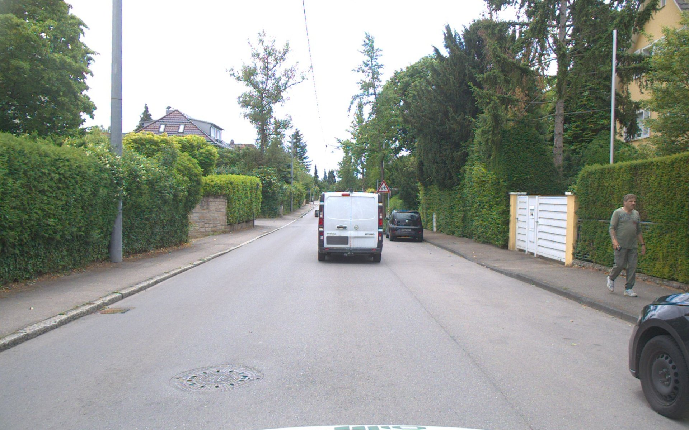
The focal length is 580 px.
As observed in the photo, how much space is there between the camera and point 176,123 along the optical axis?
65.1 metres

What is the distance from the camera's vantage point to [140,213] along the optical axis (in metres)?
16.0

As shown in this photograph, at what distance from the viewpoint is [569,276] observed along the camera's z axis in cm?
1266

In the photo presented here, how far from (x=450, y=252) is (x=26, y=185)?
14268 mm

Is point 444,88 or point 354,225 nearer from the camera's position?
point 354,225

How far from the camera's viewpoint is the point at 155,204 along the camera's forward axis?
55.4 feet

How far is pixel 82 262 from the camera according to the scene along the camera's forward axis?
12827 millimetres

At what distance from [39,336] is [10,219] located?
305 centimetres

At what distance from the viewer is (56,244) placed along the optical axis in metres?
11.5

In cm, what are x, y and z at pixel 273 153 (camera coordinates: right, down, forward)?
(-765, -554, 5833)

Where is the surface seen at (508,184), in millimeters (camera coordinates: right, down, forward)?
(5724, -927, 20953)

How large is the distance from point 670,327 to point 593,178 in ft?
34.4

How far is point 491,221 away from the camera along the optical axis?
2289cm

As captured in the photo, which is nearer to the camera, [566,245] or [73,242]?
[73,242]

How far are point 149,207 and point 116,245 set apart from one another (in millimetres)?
2289

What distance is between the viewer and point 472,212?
2608 centimetres

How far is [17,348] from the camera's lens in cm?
658

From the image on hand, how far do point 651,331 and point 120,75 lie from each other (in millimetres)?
13242

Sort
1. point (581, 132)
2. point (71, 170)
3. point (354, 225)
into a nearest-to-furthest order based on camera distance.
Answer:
point (71, 170) < point (354, 225) < point (581, 132)

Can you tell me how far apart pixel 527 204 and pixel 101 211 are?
44.4ft

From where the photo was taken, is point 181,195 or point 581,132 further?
point 581,132

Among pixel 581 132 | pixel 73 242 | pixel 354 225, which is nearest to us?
pixel 73 242

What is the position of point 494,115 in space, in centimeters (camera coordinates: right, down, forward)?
(512, -325, 2059)
